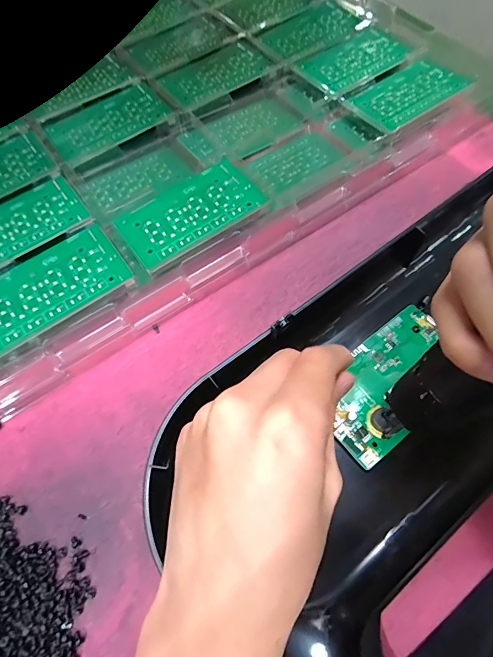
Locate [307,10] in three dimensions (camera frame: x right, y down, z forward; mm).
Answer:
(66, -344, 430)

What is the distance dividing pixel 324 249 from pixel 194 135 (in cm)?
16.4

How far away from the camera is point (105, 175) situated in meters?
0.35

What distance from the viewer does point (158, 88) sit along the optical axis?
378 millimetres

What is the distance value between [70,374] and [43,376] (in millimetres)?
17

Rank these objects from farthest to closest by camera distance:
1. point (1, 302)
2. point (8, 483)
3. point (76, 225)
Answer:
point (76, 225) → point (1, 302) → point (8, 483)

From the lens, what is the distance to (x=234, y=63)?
1.298 feet

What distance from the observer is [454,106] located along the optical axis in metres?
0.37

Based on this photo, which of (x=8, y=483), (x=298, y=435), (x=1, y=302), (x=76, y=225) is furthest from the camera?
(x=76, y=225)

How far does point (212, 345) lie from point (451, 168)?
0.867 ft

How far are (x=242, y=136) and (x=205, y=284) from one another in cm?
15.8

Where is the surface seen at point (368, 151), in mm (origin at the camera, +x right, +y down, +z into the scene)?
(105, -153, 344)

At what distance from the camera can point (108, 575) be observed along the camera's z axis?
0.22 meters

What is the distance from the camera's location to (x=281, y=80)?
0.40 metres

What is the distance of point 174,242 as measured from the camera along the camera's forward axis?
293 millimetres

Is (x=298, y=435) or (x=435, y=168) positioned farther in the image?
(x=435, y=168)

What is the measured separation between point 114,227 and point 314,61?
10.32 inches

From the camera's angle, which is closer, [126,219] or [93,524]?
[93,524]

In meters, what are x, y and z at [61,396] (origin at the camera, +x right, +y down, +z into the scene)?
(-0.124, 0.046, 0.265)

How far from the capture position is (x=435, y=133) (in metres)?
0.35

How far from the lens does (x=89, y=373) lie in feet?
0.88

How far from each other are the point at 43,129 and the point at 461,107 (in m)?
0.39
